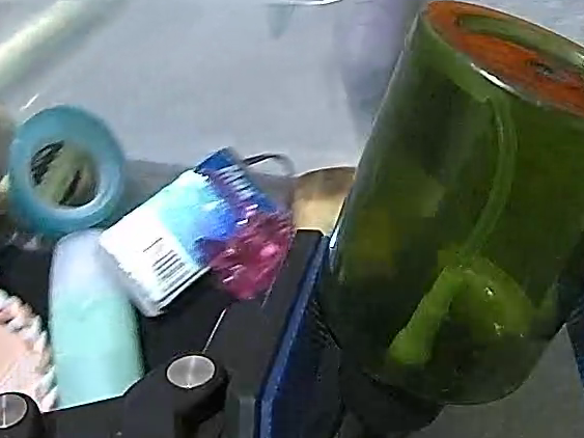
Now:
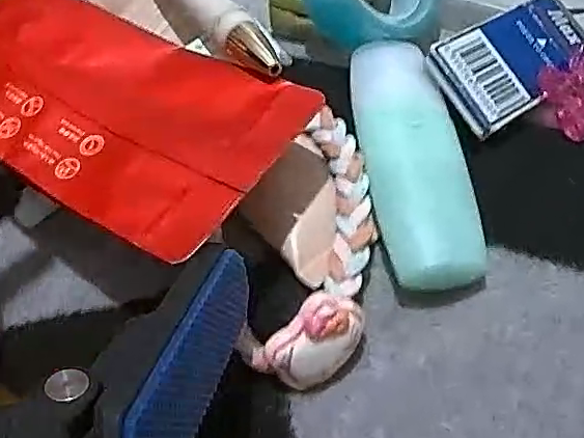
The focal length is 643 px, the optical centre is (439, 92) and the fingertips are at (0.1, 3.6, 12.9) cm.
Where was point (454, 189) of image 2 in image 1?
[113, 377]
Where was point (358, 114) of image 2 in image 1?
[51, 309]
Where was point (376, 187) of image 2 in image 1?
[59, 379]
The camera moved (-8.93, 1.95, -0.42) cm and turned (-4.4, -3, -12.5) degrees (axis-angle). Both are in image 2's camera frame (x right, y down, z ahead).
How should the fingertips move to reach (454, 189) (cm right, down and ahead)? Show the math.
Same point in image 1: (113, 377)
Lens distortion: too large to triangulate
Depth ≈ 14.7 cm
Right of the camera = (x - centre x) · depth / focal length = (454 - 439) · 14.7 / 643 = 0.3 cm
Down from the camera = (y - centre y) · depth / focal length = (189 - 92) · 14.7 / 643 = 2.2 cm
From the fingertips = (right, down, depth) - fingertips = (0.3, 2.2, 14.7) - (0.1, 3.6, 12.9) = (0.2, -1.4, 1.8) cm
Between the fingers? no
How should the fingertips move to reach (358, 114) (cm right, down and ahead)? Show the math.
Same point in image 1: (51, 309)
Lens distortion: too large to triangulate
Depth ≈ 16.1 cm
Right of the camera = (x - centre x) · depth / focal length = (358 - 439) · 16.1 / 643 = -2.0 cm
Down from the camera = (y - centre y) · depth / focal length = (114 - 92) · 16.1 / 643 = 0.6 cm
From the fingertips = (right, down, depth) - fingertips = (-2.0, 0.6, 16.1) - (0.1, 3.6, 12.9) = (-2.1, -3.0, 3.2) cm
Between the fingers? no
